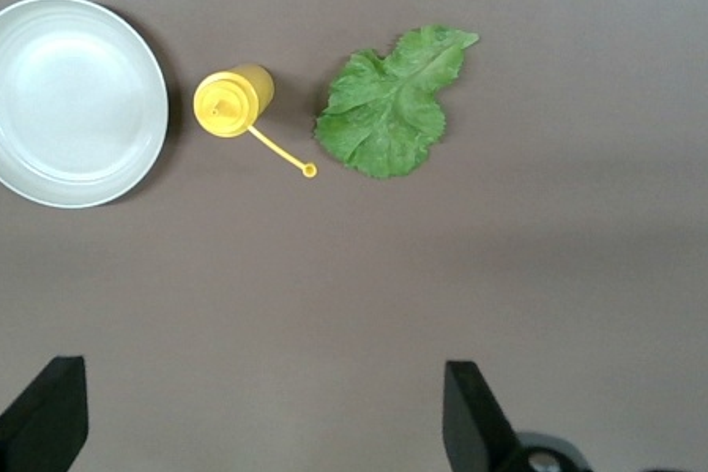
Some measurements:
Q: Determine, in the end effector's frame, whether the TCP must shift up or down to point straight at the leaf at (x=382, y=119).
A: Up.
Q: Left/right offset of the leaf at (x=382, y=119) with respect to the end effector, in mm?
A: Right: 82 millimetres.
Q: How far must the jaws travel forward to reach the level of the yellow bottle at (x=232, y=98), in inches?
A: 11.2 inches.
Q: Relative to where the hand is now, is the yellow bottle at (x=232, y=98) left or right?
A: Left.
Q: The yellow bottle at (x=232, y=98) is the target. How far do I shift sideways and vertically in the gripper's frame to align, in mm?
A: Left: 43 millimetres and up: 66 millimetres.
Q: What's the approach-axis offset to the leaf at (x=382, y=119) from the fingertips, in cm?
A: 42.3 centimetres.
